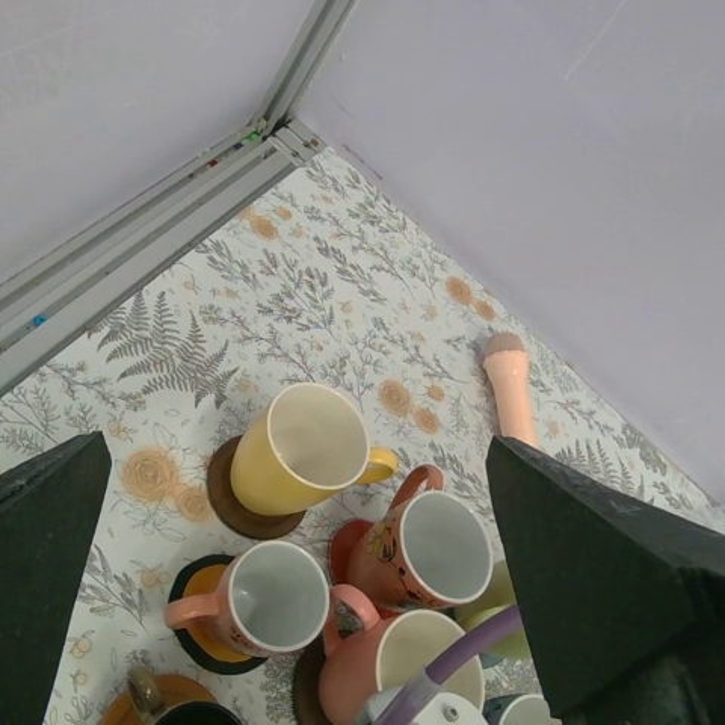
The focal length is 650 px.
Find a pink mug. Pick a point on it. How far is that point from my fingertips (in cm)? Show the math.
Where the fingertips would meet: pixel (295, 451), depth ≈ 14.9 cm
Pink mug: pixel (411, 580), depth ≈ 44.4 cm
Ahead = object depth - fingertip depth = 44.4 - 14.9 = 29.5 cm
Right of the fingertips ≈ 7.5 cm
Down from the fingertips ≈ 12.6 cm
Total distance = √(ahead² + right² + down²) = √(29.5² + 7.5² + 12.6²) = 32.9 cm
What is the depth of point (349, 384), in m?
0.635
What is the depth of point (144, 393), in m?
0.529
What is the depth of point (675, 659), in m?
0.075
